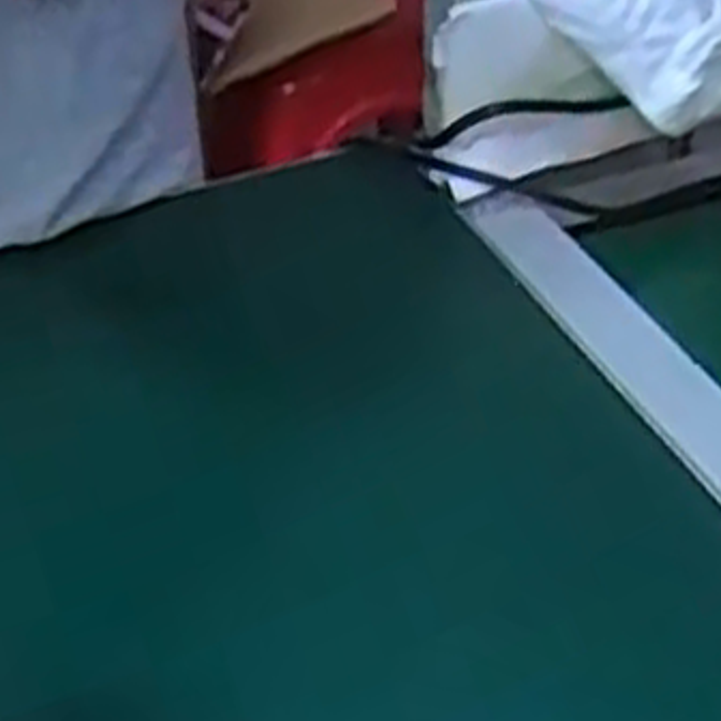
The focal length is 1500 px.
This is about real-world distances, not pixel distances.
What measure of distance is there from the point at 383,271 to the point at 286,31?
929 millimetres

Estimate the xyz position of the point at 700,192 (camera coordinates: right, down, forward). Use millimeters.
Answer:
(202, -99, 920)

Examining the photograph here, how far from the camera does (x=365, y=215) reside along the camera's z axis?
850mm

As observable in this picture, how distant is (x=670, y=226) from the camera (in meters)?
0.919

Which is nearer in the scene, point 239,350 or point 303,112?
point 239,350

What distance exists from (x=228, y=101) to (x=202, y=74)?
4.0cm

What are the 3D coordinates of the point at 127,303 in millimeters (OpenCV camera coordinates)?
(-127, -31, 816)

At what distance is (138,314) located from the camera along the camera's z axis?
2.665 ft

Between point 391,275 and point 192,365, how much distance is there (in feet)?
0.400

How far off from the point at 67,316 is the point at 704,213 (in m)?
0.388

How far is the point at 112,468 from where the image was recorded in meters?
0.775

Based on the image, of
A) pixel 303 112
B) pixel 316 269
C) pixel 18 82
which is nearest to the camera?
pixel 18 82

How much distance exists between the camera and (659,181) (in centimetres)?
90.5

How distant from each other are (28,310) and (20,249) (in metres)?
0.042

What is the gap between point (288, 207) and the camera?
856 mm

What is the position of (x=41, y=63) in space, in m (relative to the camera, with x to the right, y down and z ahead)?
(-0.156, -0.145, 0.741)

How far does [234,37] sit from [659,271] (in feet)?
2.797

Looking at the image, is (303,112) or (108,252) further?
(303,112)

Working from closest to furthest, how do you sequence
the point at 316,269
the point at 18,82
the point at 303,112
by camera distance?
the point at 18,82 < the point at 316,269 < the point at 303,112

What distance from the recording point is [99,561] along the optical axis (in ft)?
2.576

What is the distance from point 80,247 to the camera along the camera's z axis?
2.769ft

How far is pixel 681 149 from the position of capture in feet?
2.971
